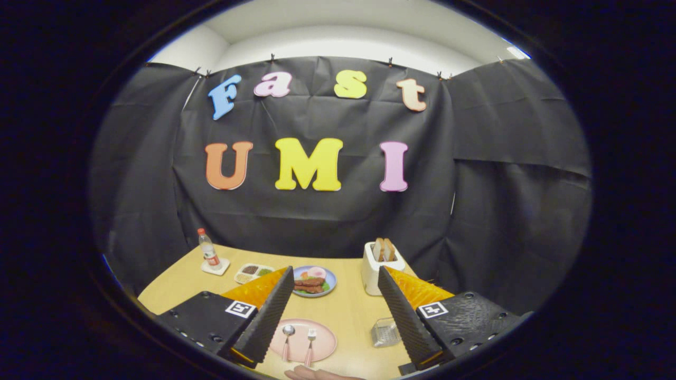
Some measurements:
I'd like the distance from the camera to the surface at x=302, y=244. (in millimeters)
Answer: approximately 879 mm
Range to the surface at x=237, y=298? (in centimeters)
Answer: approximately 6.8 cm
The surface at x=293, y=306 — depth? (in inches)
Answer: approximately 17.1 in
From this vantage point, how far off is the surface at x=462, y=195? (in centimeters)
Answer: approximately 80.6 cm
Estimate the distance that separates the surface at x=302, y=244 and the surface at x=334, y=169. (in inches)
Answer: approximately 19.3 in
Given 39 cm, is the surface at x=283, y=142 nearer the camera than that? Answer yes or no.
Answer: no
